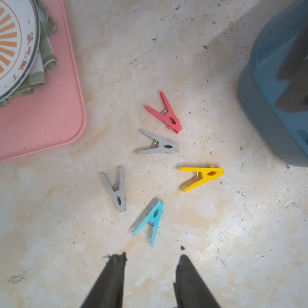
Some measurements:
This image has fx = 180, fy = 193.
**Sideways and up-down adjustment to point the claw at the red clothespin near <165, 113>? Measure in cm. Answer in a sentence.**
The sideways and vertical offset from the gripper's axis to the red clothespin near <165, 113> is 3 cm right and 3 cm up.

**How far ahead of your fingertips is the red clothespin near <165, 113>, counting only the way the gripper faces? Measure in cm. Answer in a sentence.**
In the gripper's forward direction, the gap from the tips to the red clothespin near <165, 113> measures 17 cm.

